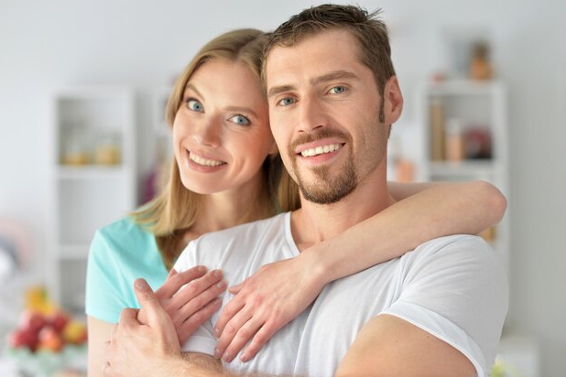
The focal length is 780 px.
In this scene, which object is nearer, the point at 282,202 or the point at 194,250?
the point at 194,250

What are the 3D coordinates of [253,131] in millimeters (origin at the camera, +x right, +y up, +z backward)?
(-75, 145, -1961)

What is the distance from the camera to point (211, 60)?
1.99 metres

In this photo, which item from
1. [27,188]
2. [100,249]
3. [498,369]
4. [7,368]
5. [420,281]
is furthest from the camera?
[27,188]

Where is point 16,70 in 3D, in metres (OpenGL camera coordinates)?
(-1.82, 0.81, -5.28)

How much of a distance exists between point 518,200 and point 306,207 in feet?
12.3

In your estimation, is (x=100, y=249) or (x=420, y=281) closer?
(x=420, y=281)

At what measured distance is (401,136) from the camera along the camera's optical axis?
522 centimetres

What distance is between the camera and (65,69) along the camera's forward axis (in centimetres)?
527

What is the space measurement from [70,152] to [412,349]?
408 cm

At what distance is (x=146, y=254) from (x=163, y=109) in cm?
318

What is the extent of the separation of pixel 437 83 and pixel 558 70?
87cm

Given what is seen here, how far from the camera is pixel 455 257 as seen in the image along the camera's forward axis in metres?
1.48

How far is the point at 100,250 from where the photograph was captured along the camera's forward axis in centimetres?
209

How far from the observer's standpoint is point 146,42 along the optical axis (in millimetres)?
5238

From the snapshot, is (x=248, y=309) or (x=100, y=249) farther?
(x=100, y=249)

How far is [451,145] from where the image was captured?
4.89 meters

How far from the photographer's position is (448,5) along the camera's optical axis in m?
5.18

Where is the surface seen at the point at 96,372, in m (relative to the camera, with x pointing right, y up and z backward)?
(-0.47, -0.46, -1.95)

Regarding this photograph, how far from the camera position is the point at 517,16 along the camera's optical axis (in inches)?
202

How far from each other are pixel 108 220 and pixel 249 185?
3.22 meters

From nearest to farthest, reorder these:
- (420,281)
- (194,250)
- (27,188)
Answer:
(420,281), (194,250), (27,188)

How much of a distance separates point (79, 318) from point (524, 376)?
280 cm
